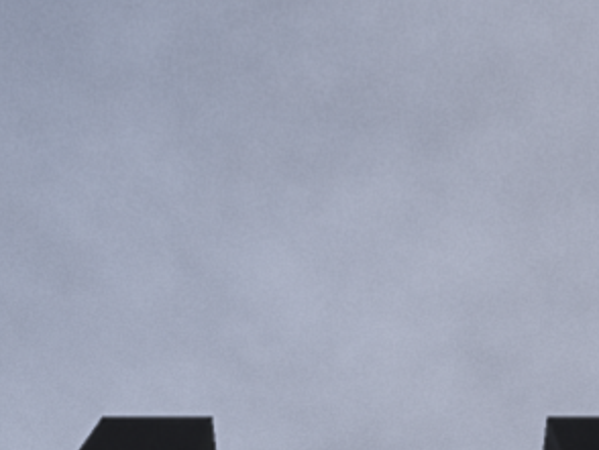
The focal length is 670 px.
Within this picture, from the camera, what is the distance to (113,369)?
20.6 cm

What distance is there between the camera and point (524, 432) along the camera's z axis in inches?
7.55

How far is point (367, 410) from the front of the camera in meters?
0.198

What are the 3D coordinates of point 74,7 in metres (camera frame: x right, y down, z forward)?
(-0.052, -0.050, 0.177)

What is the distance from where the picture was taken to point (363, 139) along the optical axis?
0.573 ft

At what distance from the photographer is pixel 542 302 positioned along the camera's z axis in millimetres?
179

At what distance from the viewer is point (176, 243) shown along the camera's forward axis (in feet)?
0.627

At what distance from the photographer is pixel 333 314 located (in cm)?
19.0

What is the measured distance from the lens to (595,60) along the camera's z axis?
160 millimetres

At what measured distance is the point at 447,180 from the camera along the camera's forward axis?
174 mm
